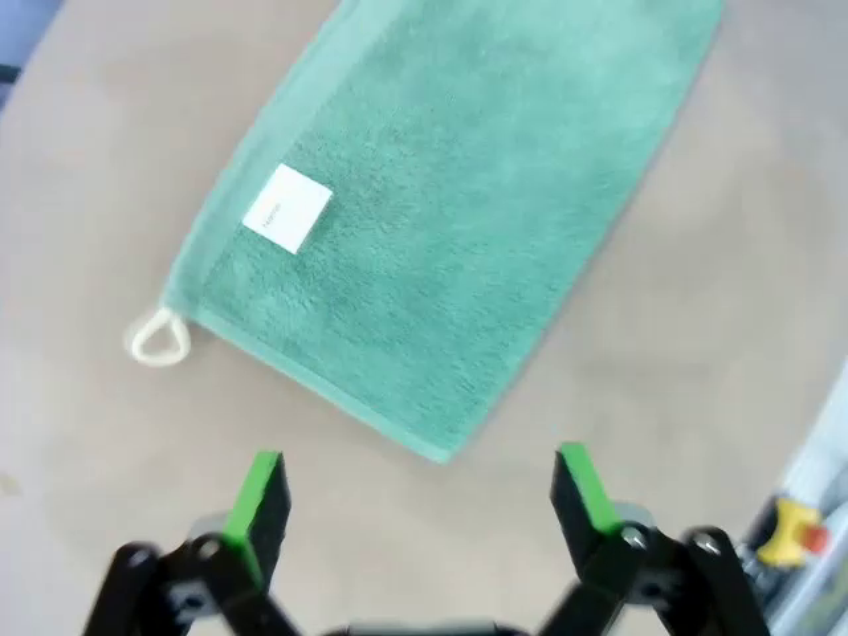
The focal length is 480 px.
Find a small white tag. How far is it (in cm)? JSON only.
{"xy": [286, 211], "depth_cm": 21.0}
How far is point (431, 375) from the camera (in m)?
0.23
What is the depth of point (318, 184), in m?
0.21
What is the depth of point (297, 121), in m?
0.20
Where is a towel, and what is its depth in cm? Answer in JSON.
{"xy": [452, 212], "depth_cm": 22.0}
